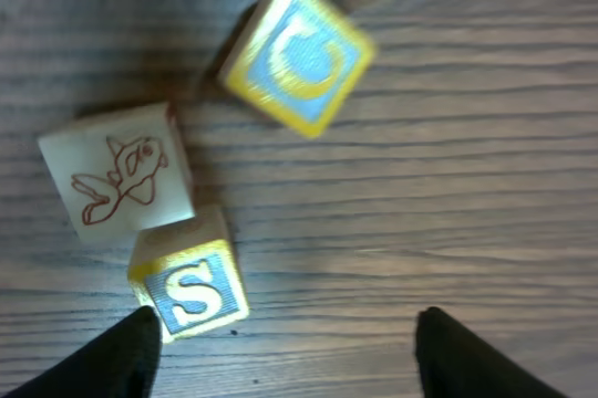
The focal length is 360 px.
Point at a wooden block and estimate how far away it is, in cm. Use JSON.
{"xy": [184, 271], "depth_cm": 10.4}
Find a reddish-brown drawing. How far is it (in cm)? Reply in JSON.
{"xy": [140, 155], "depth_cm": 8.9}
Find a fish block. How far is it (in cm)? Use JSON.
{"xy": [114, 155], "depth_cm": 8.8}
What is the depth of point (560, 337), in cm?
20.9
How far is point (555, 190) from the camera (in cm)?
16.8
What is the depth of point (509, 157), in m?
0.15
